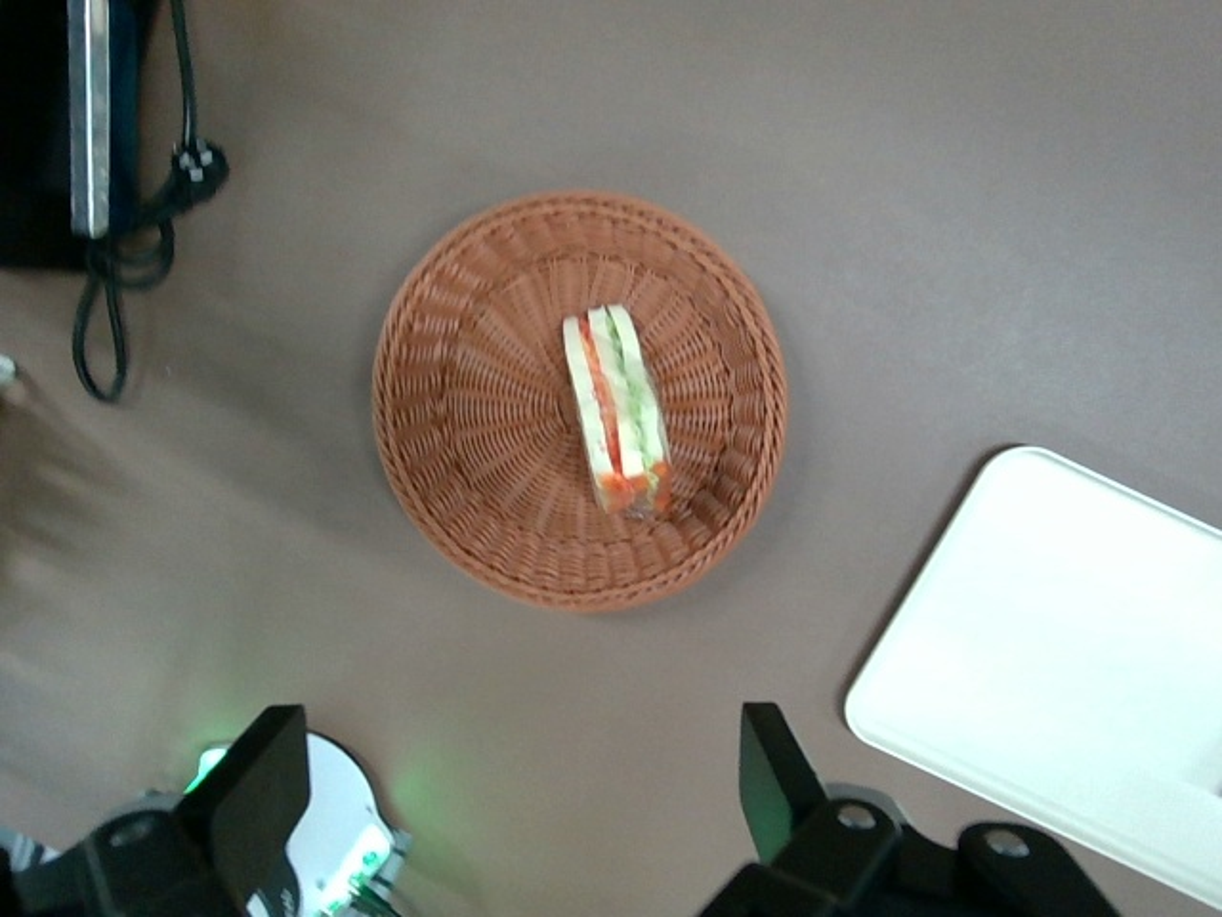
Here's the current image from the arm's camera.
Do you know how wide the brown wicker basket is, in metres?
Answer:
0.289
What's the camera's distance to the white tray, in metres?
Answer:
0.565
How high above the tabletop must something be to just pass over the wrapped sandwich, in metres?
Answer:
0.134
